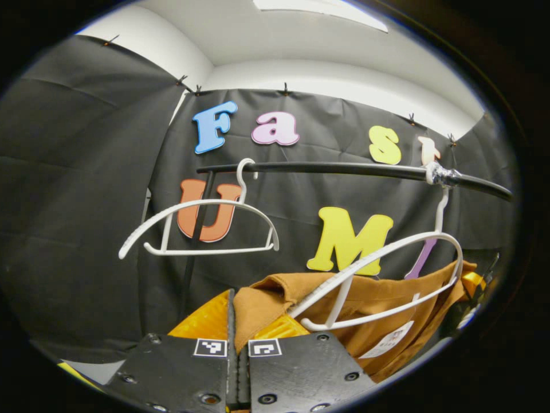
- which nearer the spot at pixel column 180, row 89 or the black rail at column 332, row 168: the black rail at column 332, row 168
- estimated depth of the spot at pixel column 323, row 108: 77.4 cm
- the spot at pixel column 210, row 187 range from camera: 36.0 cm
- camera-to-spot at pixel column 216, row 242 distance: 70.8 cm
- the spot at pixel column 264, row 315 depth (from camera): 9.0 cm
- distance from the black rail at column 332, row 168 to the spot at pixel column 180, row 89: 105.7 cm
- depth of the spot at pixel column 121, row 238: 55.9 cm
- the spot at pixel column 184, row 117 camera depth: 77.5 cm
